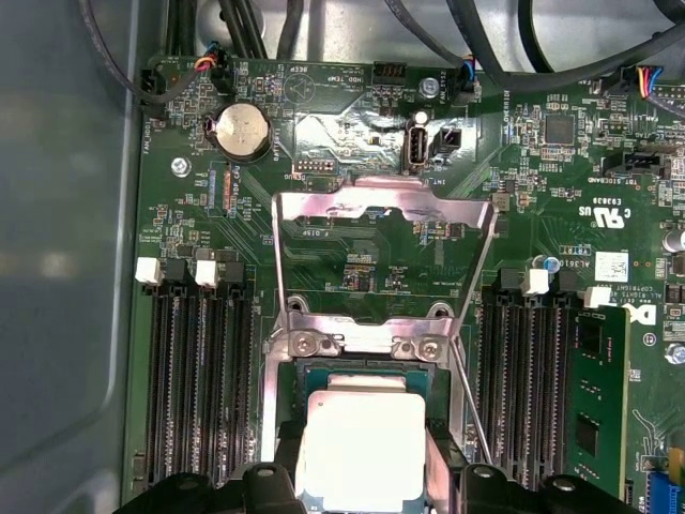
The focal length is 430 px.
What's the 3D distance the cpu at pixel (358,434) to the green stick at pixel (595,396)?
=> about 8.2 cm
Is the green stick at pixel (595,396) more remote from the camera than the surface at (142,114)?
=> nope
How far is the surface at (142,114) away from the surface at (530,388)?
=> about 18.1 cm
What's the distance between the surface at (218,283) and the surface at (456,127)?
=> about 10.8 cm
What's the depth to the cpu at pixel (358,434)?
=> about 15.1 cm
How far does the camera sit from the surface at (530,388)?
=> about 15.8 cm
What depth does the camera see the surface at (647,141) at?
=> about 16.5 cm
